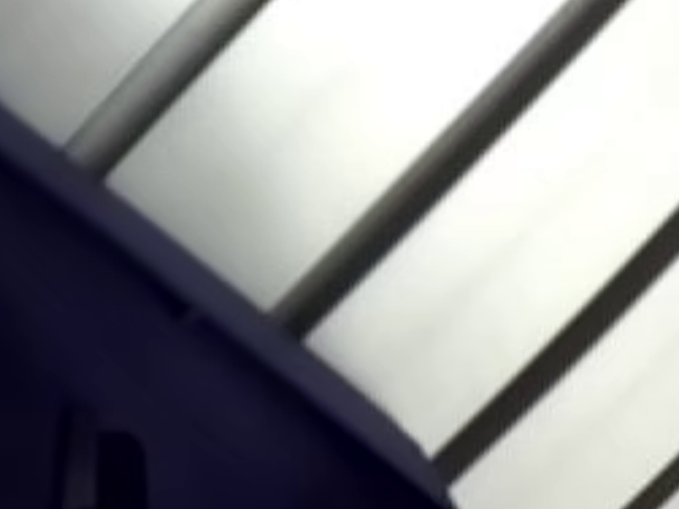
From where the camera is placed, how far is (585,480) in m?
0.23

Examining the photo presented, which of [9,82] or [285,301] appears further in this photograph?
[285,301]

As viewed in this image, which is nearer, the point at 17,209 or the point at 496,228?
the point at 17,209

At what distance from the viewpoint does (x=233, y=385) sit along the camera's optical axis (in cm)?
19.2

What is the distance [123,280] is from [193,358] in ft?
0.07

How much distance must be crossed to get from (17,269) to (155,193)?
1.11 inches

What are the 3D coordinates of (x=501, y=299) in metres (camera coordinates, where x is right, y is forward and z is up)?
(0.033, 0.208, -0.009)

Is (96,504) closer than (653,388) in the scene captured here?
Yes

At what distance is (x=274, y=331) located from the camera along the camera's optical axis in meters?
0.17

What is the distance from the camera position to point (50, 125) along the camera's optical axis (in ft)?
0.57

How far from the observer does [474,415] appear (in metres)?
0.22

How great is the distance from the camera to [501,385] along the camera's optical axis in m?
0.21

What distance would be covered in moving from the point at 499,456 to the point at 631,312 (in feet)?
0.14

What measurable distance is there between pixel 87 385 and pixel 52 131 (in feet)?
0.15

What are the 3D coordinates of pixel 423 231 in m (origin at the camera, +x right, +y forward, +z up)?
(0.016, 0.200, 0.004)

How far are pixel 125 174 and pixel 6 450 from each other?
0.187ft

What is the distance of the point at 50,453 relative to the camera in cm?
18.8

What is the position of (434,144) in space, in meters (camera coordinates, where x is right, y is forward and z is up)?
(0.019, 0.201, 0.021)

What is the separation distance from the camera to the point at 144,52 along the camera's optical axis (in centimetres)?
17.5

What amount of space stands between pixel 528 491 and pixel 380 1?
0.11 m

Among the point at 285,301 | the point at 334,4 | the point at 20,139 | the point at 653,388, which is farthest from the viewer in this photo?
the point at 653,388

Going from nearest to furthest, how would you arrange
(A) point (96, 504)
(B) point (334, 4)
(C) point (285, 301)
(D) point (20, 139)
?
(A) point (96, 504) < (D) point (20, 139) < (B) point (334, 4) < (C) point (285, 301)

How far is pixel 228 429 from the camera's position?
7.68 inches
